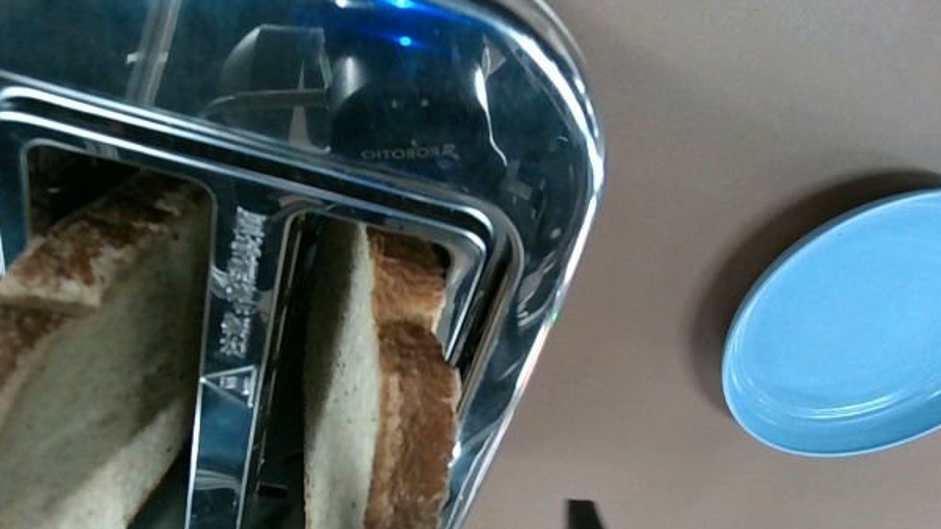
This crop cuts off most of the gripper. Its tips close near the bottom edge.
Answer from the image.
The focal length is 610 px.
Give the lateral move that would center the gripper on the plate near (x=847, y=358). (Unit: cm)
Right by 25.3 cm.

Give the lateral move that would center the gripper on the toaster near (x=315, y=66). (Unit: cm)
Left by 1.9 cm.

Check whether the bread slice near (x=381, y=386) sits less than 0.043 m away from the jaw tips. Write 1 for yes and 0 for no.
0

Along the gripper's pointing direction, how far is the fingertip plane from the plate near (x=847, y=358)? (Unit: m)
0.230 m.

